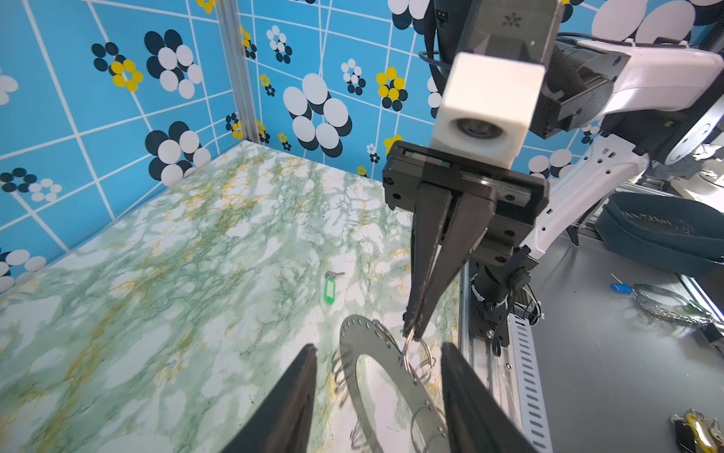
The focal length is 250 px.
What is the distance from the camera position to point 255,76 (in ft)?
2.423

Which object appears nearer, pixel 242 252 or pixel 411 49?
pixel 242 252

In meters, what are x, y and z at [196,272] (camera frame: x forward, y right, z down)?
(0.462, -0.325, 0.102)

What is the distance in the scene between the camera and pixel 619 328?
0.515 meters

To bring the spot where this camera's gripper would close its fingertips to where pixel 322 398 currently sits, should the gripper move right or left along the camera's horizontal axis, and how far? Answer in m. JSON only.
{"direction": "left", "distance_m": 0.074}

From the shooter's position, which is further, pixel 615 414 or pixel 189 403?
pixel 615 414

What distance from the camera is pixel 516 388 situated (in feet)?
1.340

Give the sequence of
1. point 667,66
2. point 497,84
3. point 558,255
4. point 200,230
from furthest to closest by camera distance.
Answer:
1. point 558,255
2. point 200,230
3. point 667,66
4. point 497,84

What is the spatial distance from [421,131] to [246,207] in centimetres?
49.3

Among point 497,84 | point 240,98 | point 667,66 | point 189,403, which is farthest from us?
point 240,98

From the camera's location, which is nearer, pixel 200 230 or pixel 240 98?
pixel 200 230

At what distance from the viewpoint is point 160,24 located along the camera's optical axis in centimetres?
51.1

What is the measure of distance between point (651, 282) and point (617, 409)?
387 millimetres

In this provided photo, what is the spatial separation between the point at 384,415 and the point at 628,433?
374 millimetres

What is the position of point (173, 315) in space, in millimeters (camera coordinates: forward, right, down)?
(405, -322, 153)

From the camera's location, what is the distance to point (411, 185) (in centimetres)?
16.6

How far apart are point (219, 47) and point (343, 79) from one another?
325mm

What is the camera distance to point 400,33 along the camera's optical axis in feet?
1.946

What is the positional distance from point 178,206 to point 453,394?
2.210 feet

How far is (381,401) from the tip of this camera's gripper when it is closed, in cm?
34.2

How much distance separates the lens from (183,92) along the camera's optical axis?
0.594 meters

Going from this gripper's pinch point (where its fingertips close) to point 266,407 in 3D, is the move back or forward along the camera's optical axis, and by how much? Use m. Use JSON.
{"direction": "back", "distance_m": 0.031}

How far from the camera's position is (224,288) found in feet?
1.476

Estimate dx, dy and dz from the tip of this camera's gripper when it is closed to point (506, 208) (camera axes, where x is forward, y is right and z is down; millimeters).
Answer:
(65, 84, -53)

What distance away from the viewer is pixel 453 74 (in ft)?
0.297

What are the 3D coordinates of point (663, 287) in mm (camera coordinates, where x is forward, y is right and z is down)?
(609, 698, 169)

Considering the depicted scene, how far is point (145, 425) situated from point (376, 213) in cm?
51.4
